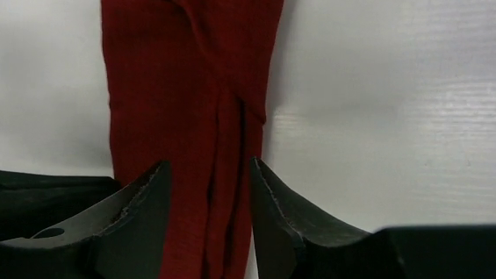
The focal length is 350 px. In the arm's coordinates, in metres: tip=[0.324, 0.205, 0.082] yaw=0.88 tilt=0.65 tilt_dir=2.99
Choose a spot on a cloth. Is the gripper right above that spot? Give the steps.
Cloth: at (193, 1)
Going straight down, the gripper lands at: (240, 133)
Error right in the picture ≈ -0.022 m
Error up in the picture ≈ 0.067 m
Picture right, in the arm's axes = (cos(yaw), sin(yaw)) = (cos(0.88), sin(0.88)) = (0.637, 0.771)
Picture up, in the arm's axes = (-sin(yaw), cos(yaw)) = (-0.771, 0.637)
Move = error right · picture right + error up · picture up = -0.022 · (0.637, 0.771) + 0.067 · (-0.771, 0.637) = (-0.066, 0.026) m
Target = tip + move = (0.324, 0.205) + (-0.066, 0.026) = (0.258, 0.231) m
Distance to move = √((-0.066)² + 0.026²) = 0.071 m
Lined up (within 0.02 m)? 0.071 ≥ 0.02, so no
